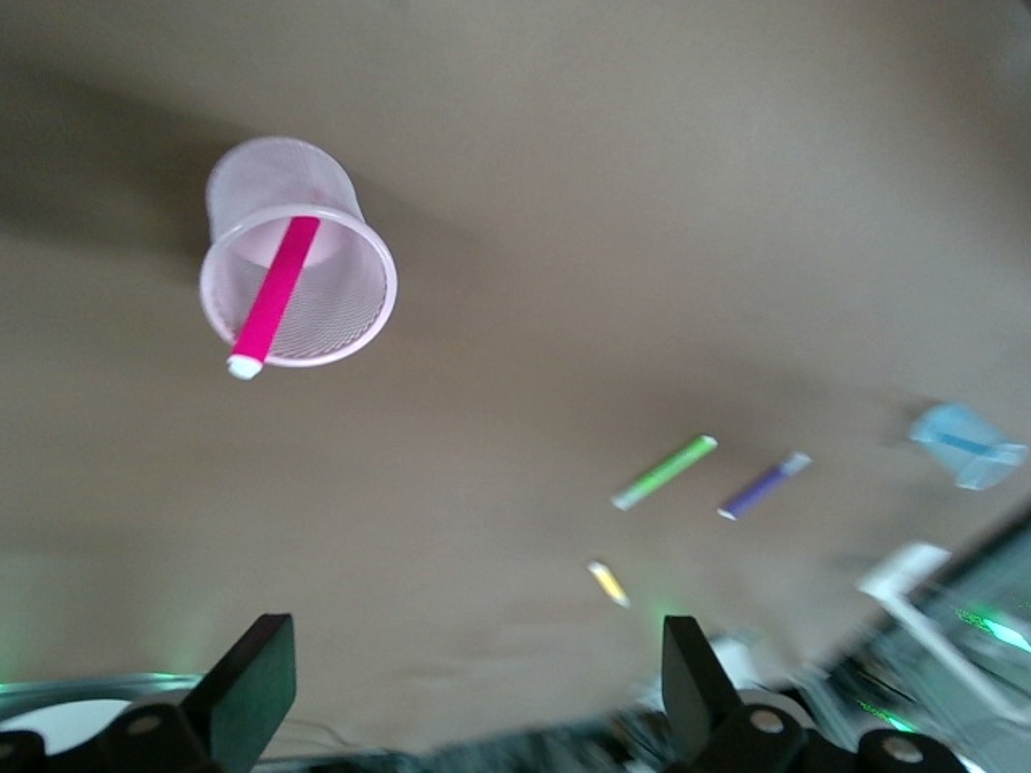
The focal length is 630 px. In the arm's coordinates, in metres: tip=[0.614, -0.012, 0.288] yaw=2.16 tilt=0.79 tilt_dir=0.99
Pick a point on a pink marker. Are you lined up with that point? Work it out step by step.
Pink marker: at (252, 347)
Spot straight below the gripper: (307, 164)
Error right in the image: about -0.052 m
Error up in the image: about -0.034 m
Image right, in the arm's axes = (cos(yaw), sin(yaw)) = (cos(2.16), sin(2.16)) = (-0.556, 0.831)
Image up, in the arm's axes = (-sin(yaw), cos(yaw)) = (-0.831, -0.556)
Move = error right * image right + error up * image up = -0.052 * (-0.556, 0.831) + (-0.034) * (-0.831, -0.556) = (0.057, -0.024) m
New position = tip + move = (0.614, -0.012) + (0.057, -0.024) = (0.671, -0.036) m
Length of the move = sqrt(0.057^2 + (-0.024)^2) = 0.062 m
Lined up (within 0.02 m)? 0.062 >= 0.02, so no
